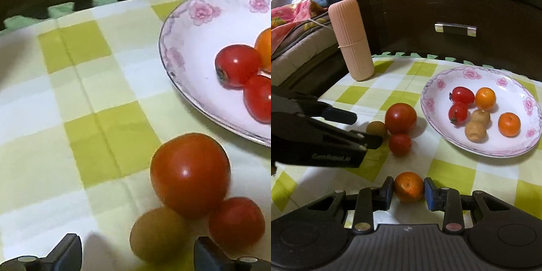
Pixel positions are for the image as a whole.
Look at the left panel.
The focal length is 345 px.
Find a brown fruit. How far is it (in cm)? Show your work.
Position in the image: (158, 235)
Endpoints: (141, 260), (174, 211)
Apparent size = √((174 - 141)² + (260 - 211)²) = 59 px
Physical size ≈ 2.9 cm
Depth = focal length × physical size / apparent size = 345 × 2.9 / 59 = 17.0 cm
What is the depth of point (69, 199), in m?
0.200
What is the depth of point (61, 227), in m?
0.190
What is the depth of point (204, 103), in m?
0.213
